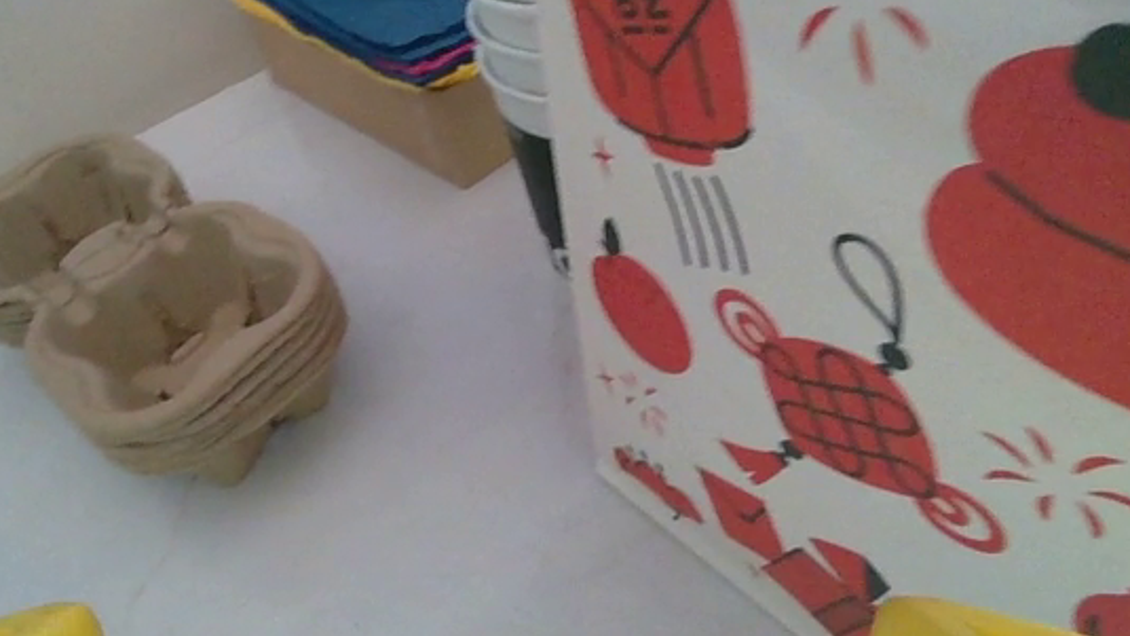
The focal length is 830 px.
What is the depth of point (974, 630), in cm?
8.0
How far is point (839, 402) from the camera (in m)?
0.164
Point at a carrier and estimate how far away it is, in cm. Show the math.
Pixel: (142, 326)
Edge pixels: (49, 394), (246, 203)
Apparent size = √((246 - 49)² + (394 - 203)²) = 274 px
True size ≈ 10.5 cm
Depth = focal length · true size / apparent size = 830 · 10.5 / 274 = 31.8 cm
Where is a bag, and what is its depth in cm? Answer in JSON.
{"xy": [892, 252], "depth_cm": 13.2}
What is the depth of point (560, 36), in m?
0.166
